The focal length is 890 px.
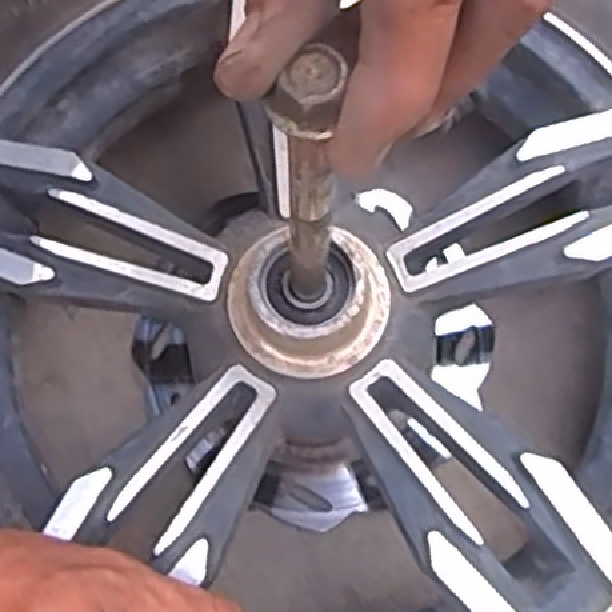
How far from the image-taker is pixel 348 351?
31.1 cm

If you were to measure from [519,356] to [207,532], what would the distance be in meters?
0.161

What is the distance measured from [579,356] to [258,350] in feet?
0.480

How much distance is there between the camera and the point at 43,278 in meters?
0.309

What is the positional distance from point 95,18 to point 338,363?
0.162 meters

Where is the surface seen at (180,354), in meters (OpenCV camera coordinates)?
(-0.053, 0.020, 0.379)

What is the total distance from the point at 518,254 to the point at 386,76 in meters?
0.162

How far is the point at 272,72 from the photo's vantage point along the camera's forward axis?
0.560ft

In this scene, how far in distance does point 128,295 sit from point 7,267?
4.3 cm

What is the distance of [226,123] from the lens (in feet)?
1.331

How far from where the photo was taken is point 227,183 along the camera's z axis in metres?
0.408

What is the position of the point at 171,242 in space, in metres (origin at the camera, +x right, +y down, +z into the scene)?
(-0.049, -0.024, 0.323)

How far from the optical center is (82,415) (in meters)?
0.377

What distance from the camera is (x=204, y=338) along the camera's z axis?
323 millimetres

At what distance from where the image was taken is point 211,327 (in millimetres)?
322

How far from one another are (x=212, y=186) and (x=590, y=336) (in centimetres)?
18.0

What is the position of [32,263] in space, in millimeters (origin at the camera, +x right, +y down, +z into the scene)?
(-95, -15, 308)

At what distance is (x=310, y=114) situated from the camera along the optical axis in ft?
0.573
